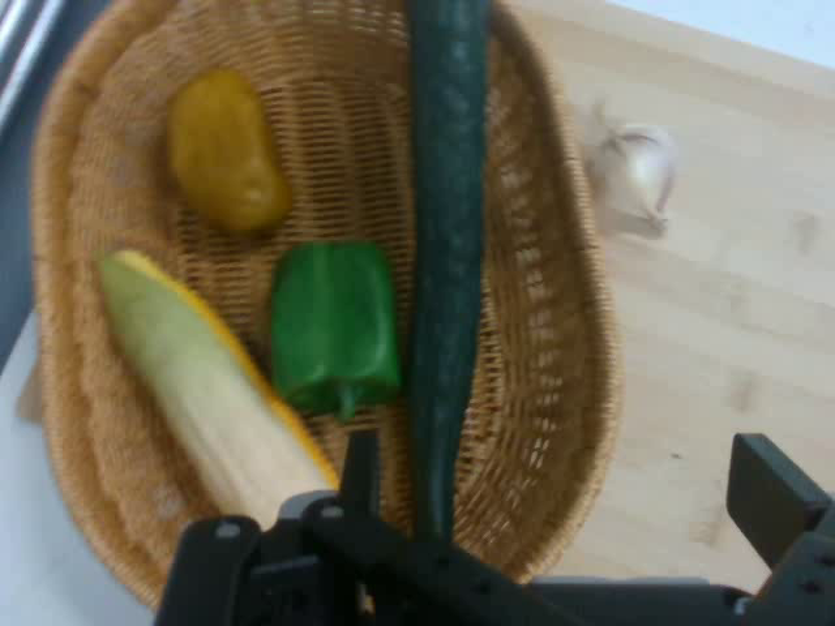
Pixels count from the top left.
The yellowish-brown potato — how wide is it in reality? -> roughly 5.6 centimeters
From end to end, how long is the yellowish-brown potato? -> roughly 8.4 centimeters
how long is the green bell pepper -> roughly 8.9 centimeters
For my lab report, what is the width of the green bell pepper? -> roughly 5.9 centimeters
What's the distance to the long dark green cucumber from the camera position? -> roughly 35.4 centimeters
